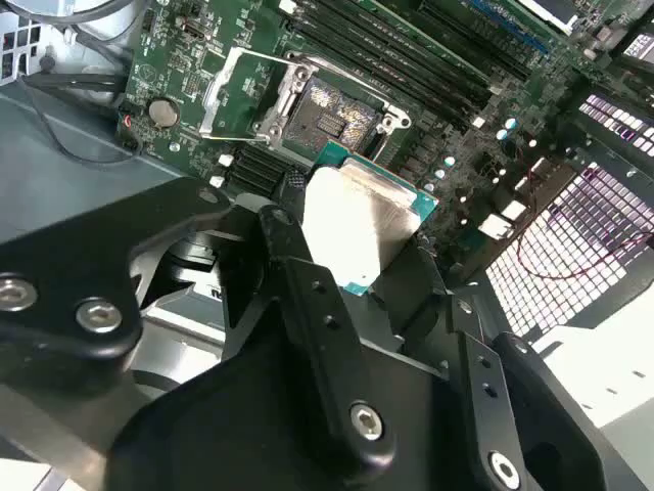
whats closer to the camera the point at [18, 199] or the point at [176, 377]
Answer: point at [18, 199]
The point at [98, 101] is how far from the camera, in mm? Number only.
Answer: 311
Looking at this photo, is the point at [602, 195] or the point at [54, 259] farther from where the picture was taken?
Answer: point at [602, 195]
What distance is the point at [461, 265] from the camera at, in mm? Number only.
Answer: 347
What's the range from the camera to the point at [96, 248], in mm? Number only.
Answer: 71
